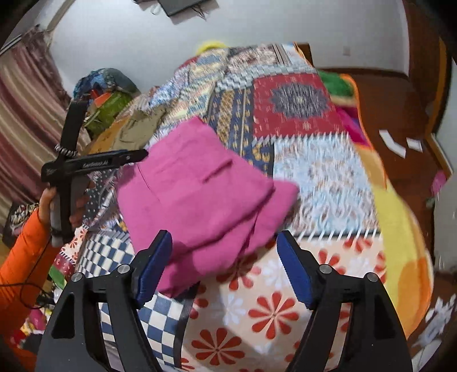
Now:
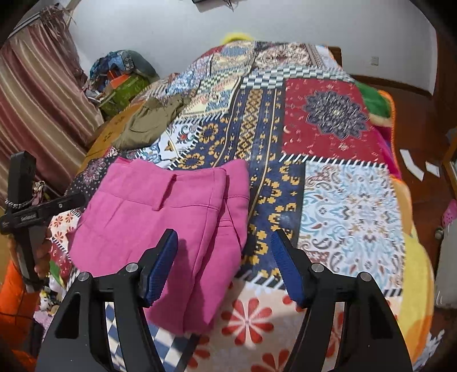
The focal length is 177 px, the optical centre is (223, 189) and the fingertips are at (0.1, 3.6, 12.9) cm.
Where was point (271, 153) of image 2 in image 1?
[244, 141]
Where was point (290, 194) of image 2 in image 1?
[262, 169]
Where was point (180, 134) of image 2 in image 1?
[167, 137]
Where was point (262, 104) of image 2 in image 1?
[235, 103]
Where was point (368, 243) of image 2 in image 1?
[334, 194]
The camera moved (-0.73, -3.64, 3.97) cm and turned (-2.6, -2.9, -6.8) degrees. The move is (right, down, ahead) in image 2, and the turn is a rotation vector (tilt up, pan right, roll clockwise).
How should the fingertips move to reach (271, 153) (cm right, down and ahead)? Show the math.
In image 1: (244, 141)
Lens distortion: small
With the camera's turn undone = (244, 141) rotated by (2.6, 2.9, 6.8) degrees = (260, 135)
Parallax in y = 135 − 153 = -18 px
Pixels from centre = 135 − 189 = -54 px
Depth = (focal length × move down − pixels from centre × move ahead) / parallax = (177 × (-3.64) − (-54) × 3.97) / (-18) = (-644.28 − (-214.38)) / (-18) = -429.9 / (-18) = 23.9 cm
Right of the camera ≈ 6.7 cm
Down from the camera ≈ -5.0 cm
From the fingertips = (right, down, depth) − fingertips = (6.7, -5.0, 23.9) − (0.1, 3.6, 12.9) = (6.6, -8.6, 11.0) cm
Would the fingertips close on that exact spot? no
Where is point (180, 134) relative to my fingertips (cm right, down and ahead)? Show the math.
In image 1: (167, 137)
Lens distortion: too large to triangulate
Estimated depth ≈ 33.4 cm
Right of the camera ≈ -8.6 cm
Down from the camera ≈ -10.9 cm
From the fingertips = (right, down, depth) − fingertips = (-8.6, -10.9, 33.4) − (0.1, 3.6, 12.9) = (-8.7, -14.5, 20.5) cm
Would the fingertips close on that exact spot? no
